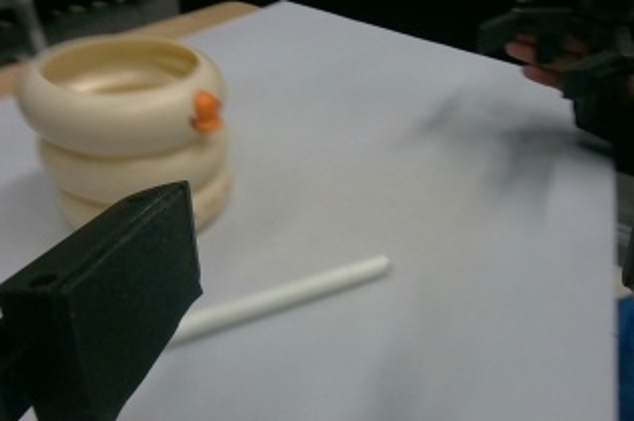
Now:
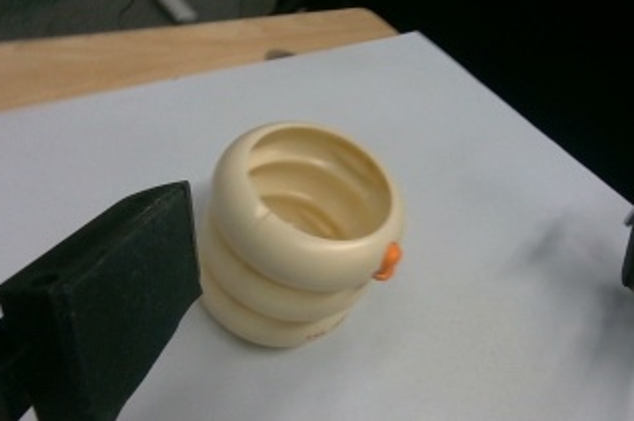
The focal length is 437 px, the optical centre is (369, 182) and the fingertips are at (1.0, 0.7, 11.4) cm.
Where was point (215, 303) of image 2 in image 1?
[69, 211]
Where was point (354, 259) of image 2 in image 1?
[161, 107]
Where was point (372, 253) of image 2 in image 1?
[181, 100]
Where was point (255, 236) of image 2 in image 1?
[75, 122]
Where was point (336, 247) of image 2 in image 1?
[147, 102]
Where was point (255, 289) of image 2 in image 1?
[89, 176]
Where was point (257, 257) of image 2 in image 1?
[82, 140]
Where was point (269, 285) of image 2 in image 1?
[99, 165]
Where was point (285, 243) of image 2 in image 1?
[103, 115]
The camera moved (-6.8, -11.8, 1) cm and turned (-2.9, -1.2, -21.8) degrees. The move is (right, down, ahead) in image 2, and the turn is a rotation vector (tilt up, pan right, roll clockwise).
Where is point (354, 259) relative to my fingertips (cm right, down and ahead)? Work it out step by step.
Same point in image 1: (161, 107)
Lens distortion: small
With the camera's turn undone = (161, 107) rotated by (2.9, 1.2, 21.8) degrees = (216, 14)
Disparity in y = 14 - 259 = -245 px
Pixels from centre = 14 - 182 = -168 px
Depth = (focal length * move down - pixels from centre * move ahead) / disparity = (437 * (-11.8) - (-168) * 1) / (-245) = (-5156.6 - (-168)) / (-245) = -4988.6 / (-245) = 20.4 cm
Right of the camera = (x - centre x) * depth / focal length = (354 - 369) * 20.4 / 437 = -0.7 cm
Down from the camera = (y - centre y) * depth / focal length = (259 - 182) * 20.4 / 437 = 3.6 cm
Offset = (right, down, depth) - fingertips = (-0.7, 3.6, 20.4) - (1.0, 0.7, 11.4) = (-1.7, 2.9, 9.0) cm
Between the fingers? no
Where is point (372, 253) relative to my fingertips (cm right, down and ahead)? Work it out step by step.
Same point in image 1: (181, 100)
Lens distortion: small
With the camera's turn undone = (181, 100) rotated by (2.9, 1.2, 21.8) degrees = (237, 15)
Disparity in y = 15 - 253 = -238 px
Pixels from centre = 15 - 182 = -167 px
Depth = (focal length * move down - pixels from centre * move ahead) / disparity = (437 * (-11.8) - (-167) * 1) / (-238) = (-5156.6 - (-167)) / (-238) = -4989.6 / (-238) = 21.0 cm
Right of the camera = (x - centre x) * depth / focal length = (372 - 369) * 21.0 / 437 = 0.1 cm
Down from the camera = (y - centre y) * depth / focal length = (253 - 182) * 21.0 / 437 = 3.4 cm
Offset = (right, down, depth) - fingertips = (0.1, 3.4, 21.0) - (1.0, 0.7, 11.4) = (-0.9, 2.7, 9.6) cm
Between the fingers? no
